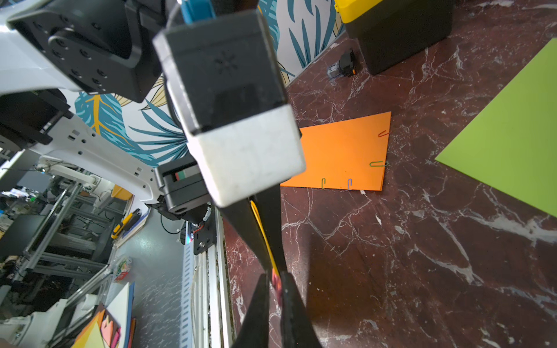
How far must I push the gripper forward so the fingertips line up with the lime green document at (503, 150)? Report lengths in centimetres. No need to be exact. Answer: Approximately 17 cm.
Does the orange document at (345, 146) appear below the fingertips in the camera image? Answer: No.
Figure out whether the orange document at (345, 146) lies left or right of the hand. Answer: Right.
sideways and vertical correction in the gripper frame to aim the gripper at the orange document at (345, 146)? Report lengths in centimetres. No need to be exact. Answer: 14 cm to the right; 4 cm down.
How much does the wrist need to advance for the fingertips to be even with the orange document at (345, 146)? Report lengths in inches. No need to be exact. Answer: Approximately 12 in.
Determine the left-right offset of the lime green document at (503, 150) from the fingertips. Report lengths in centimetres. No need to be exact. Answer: 28 cm to the right.
